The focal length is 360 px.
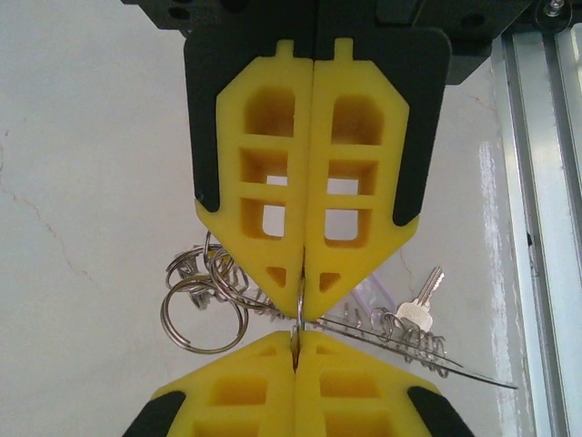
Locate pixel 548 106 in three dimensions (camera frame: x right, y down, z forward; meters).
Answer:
(0.197, -0.086, 0.271)

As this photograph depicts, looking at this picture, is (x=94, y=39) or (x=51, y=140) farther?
(x=94, y=39)

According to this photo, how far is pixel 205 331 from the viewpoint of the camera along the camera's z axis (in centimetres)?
28.1

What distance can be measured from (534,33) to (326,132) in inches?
12.38

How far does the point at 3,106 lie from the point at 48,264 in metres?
0.199

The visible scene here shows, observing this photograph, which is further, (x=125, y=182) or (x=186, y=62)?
(x=125, y=182)

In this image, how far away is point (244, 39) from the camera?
0.070 meters

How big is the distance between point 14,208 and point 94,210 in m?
0.093

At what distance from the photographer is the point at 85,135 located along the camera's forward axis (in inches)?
13.95

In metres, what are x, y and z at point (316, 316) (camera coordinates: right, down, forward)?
(0.006, 0.024, 0.089)

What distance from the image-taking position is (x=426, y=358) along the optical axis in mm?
244

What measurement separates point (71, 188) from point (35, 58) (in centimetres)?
17.6

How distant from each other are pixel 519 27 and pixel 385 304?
9.69 inches

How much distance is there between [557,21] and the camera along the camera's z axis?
0.276 metres

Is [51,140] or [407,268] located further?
[51,140]

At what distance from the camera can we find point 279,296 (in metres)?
0.088

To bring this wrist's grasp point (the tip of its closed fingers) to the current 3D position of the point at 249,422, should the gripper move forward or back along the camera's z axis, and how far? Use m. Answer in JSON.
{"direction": "back", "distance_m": 0.035}

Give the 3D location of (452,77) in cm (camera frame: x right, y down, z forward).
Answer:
(5.2, -4.6, 11.6)

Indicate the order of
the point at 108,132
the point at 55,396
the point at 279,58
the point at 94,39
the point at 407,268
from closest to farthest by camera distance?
the point at 279,58
the point at 407,268
the point at 55,396
the point at 108,132
the point at 94,39

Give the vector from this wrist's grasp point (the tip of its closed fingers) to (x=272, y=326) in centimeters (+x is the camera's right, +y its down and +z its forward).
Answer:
(-1.6, 4.7, 17.8)

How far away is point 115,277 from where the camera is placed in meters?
0.308

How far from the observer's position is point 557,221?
0.819 feet

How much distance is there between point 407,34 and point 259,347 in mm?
72

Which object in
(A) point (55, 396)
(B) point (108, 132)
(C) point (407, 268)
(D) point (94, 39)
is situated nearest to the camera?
(C) point (407, 268)

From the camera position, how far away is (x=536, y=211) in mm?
254

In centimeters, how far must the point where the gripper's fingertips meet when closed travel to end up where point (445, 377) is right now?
19.3

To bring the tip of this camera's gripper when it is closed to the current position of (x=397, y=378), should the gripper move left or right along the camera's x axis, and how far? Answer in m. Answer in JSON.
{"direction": "right", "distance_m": 0.019}
